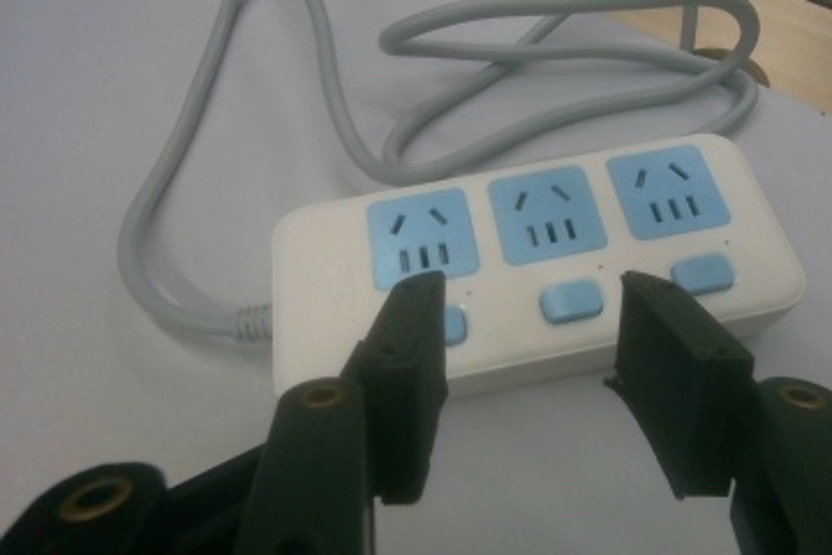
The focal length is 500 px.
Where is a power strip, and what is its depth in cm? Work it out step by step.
Pixel: (532, 232)
Endpoints: (275, 320), (778, 227)
Apparent size = √((778 − 275)² + (320 − 227)²) = 512 px
Real size ≈ 16.3 cm
Distance from the camera = focal length × real size ÷ apparent size = 500 × 16.3 ÷ 512 = 15.9 cm
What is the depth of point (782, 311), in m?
0.153
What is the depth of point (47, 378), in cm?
18.1
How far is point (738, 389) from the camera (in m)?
0.071
